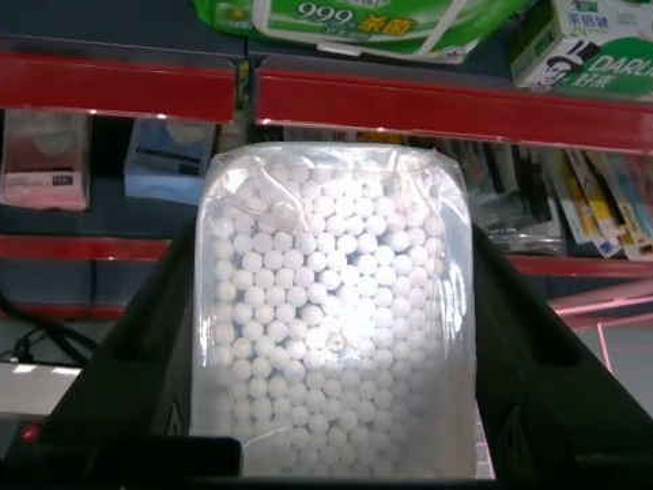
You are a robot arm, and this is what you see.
Report the depth value at the spot at (208, 74).
Answer: Looks like 0.290 meters.
What's nearer the camera in this picture, the spot at (529, 259) or the spot at (203, 60)?
Answer: The spot at (203, 60), I think.
Quick one: the spot at (114, 275) nearer the lens than the spot at (310, 95)?
Answer: No.
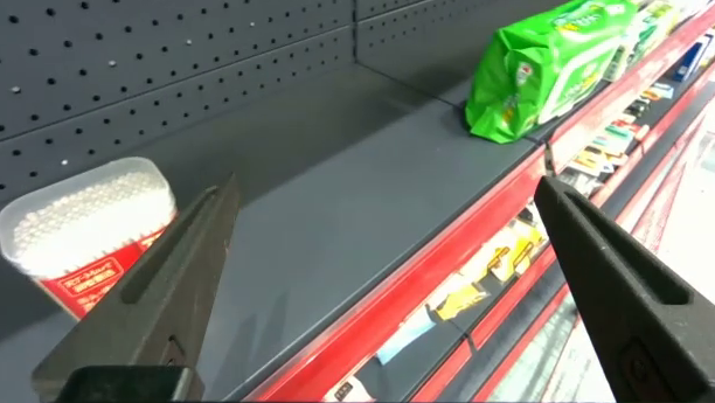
Report the depth value at the spot at (171, 276).
Answer: Looks like 0.085 meters.
What's nearer the camera in this picture, the spot at (360, 266) or the spot at (675, 11)?
Answer: The spot at (360, 266), I think.
Quick one: the spot at (439, 115) nearer the lens than the spot at (508, 305)?
Answer: Yes.
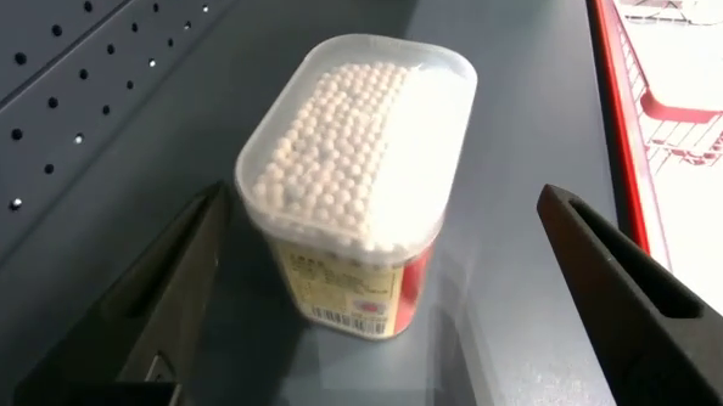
Report the depth value at the spot at (385, 327).
Answer: Looks like 0.150 meters.
What's nearer the camera in this picture, the spot at (541, 376) or the spot at (460, 208)?
Answer: The spot at (541, 376), I think.
